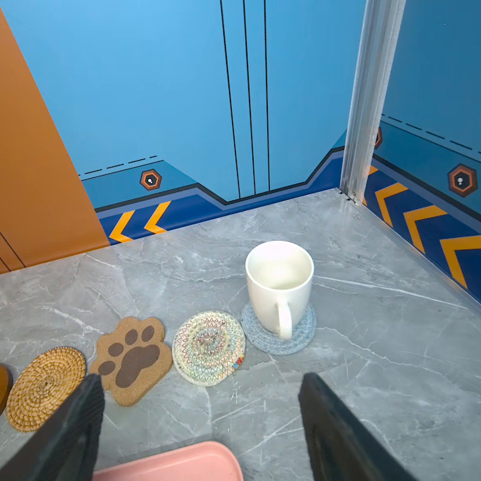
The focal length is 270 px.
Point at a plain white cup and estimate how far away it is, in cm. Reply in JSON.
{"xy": [280, 264], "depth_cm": 37.6}
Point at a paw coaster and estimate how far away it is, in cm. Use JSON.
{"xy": [133, 363], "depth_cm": 38.1}
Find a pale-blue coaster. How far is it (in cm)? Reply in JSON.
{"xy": [264, 339], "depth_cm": 37.5}
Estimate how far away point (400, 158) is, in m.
0.513
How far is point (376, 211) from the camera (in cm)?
61.0
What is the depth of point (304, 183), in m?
0.650
